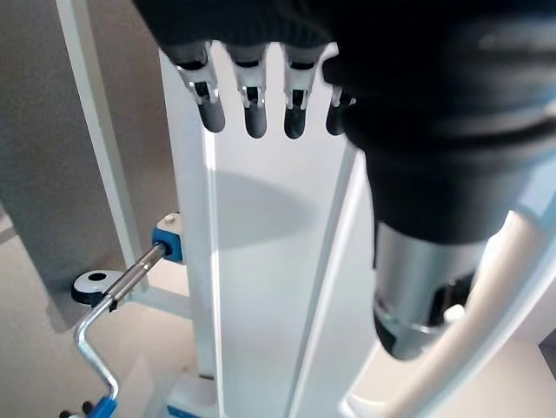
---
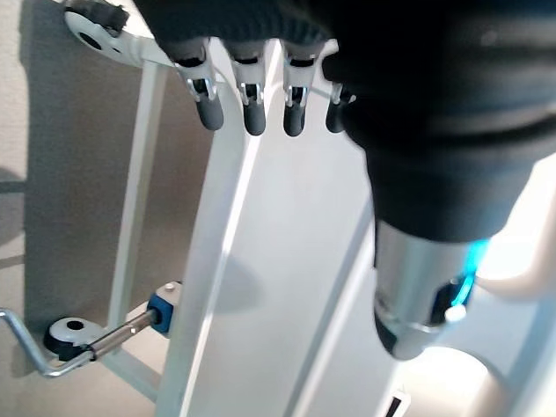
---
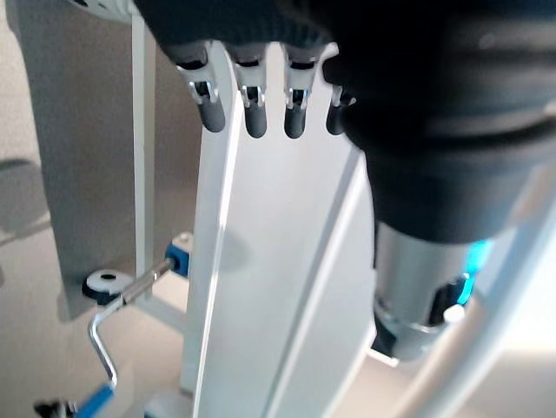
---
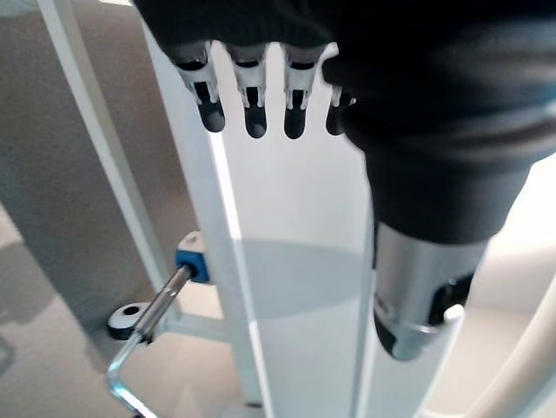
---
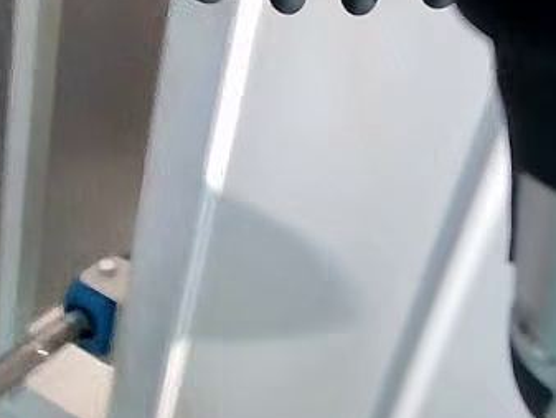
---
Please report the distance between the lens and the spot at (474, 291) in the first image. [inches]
10.2 inches.
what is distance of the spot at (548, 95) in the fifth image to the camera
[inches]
2.3 inches.
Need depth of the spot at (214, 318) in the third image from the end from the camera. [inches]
14.2 inches.
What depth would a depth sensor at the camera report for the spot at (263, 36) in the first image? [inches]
2.8 inches.
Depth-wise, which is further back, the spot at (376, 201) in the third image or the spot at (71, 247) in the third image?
The spot at (71, 247) in the third image.
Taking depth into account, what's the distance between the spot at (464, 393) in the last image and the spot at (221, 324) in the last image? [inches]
5.0 inches.
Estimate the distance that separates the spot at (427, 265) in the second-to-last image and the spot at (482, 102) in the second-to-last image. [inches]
1.5 inches.
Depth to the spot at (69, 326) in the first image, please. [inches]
24.4 inches.
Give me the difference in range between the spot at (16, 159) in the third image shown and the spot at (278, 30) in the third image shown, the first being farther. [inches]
16.2 inches.
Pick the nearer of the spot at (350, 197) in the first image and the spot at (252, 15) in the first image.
The spot at (252, 15) in the first image.
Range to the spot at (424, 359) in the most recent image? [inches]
9.6 inches.
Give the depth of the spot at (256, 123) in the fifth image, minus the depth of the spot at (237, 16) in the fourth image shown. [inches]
7.2 inches.
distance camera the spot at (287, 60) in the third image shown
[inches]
5.4 inches.
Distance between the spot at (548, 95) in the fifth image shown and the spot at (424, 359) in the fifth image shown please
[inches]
8.2 inches.
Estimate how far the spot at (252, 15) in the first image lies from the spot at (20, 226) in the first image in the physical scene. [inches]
24.7 inches.
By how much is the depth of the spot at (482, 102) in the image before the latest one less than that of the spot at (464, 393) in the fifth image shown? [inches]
7.6 inches.
